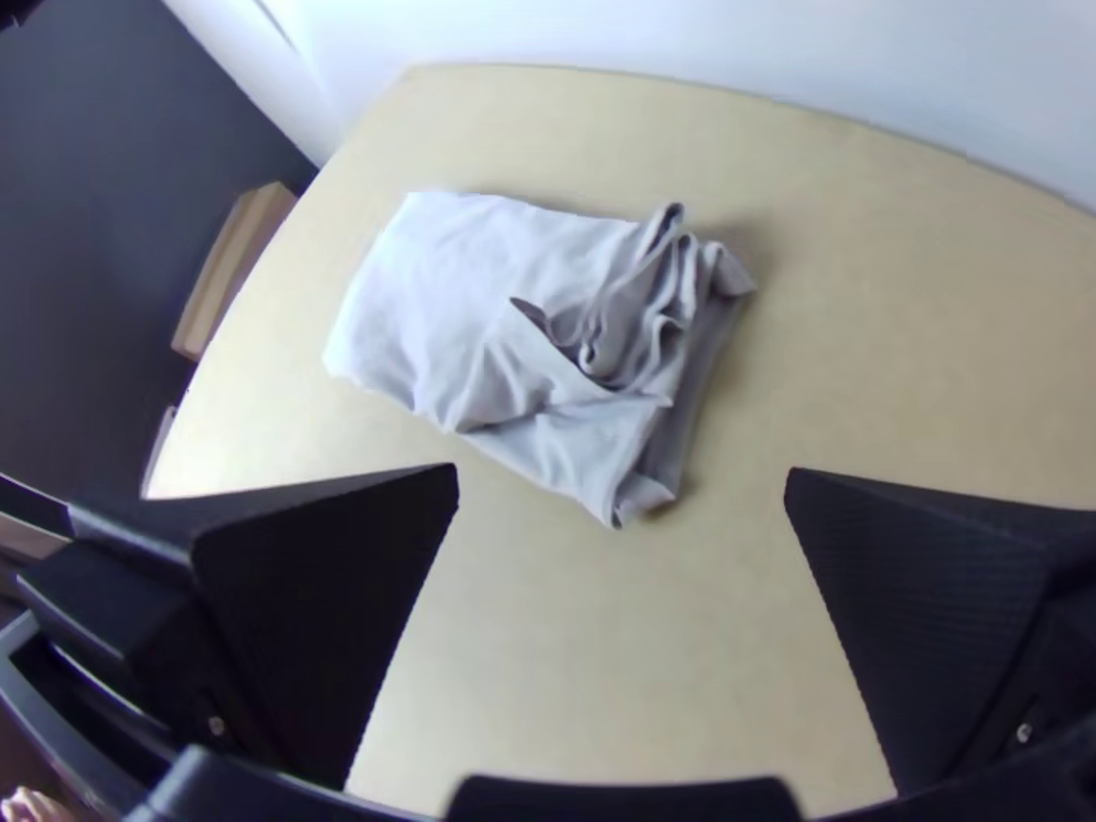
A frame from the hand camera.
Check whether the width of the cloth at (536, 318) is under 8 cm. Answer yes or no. no
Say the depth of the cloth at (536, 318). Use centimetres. ~31.8 cm
